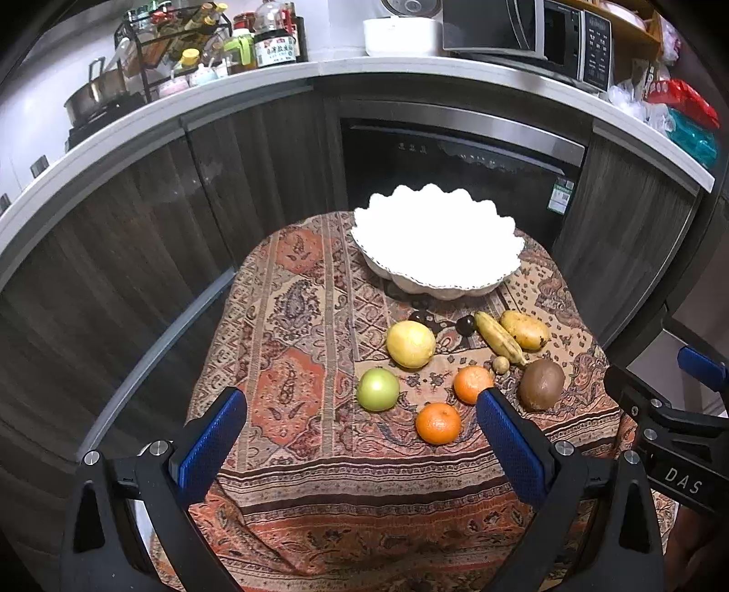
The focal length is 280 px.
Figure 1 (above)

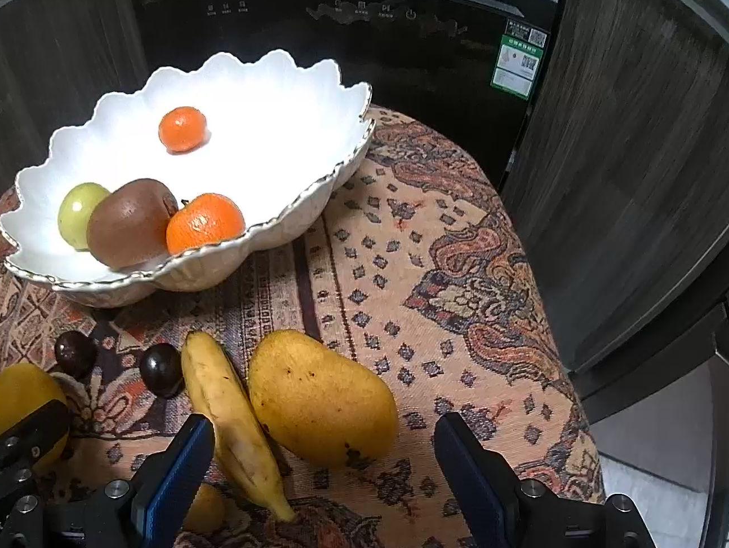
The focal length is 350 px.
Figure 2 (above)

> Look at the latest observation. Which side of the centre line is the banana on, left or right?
Left.
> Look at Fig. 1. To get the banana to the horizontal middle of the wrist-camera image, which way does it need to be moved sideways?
Left.
